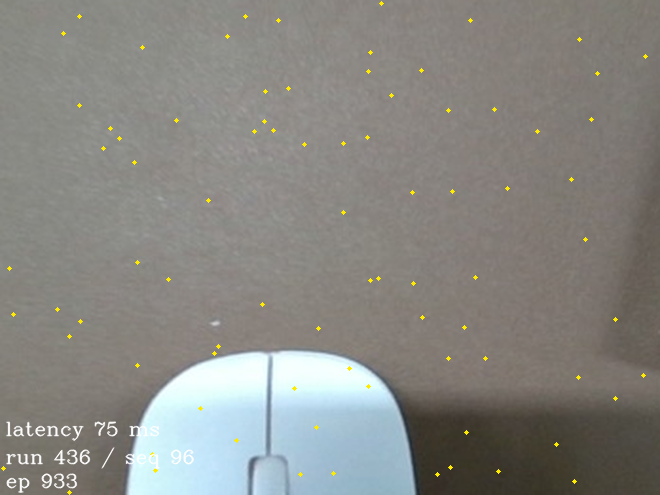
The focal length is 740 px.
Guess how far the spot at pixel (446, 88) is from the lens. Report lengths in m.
0.161 m
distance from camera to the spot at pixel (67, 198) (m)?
0.163 m
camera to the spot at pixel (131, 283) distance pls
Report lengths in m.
0.161 m
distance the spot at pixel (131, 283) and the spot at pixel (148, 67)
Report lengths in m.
0.047 m
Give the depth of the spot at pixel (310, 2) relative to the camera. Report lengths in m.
0.163 m
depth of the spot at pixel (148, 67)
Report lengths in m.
0.164 m
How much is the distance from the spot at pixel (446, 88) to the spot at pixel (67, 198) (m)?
0.086 m
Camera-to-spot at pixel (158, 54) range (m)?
0.164 m
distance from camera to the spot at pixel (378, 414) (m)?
0.144 m
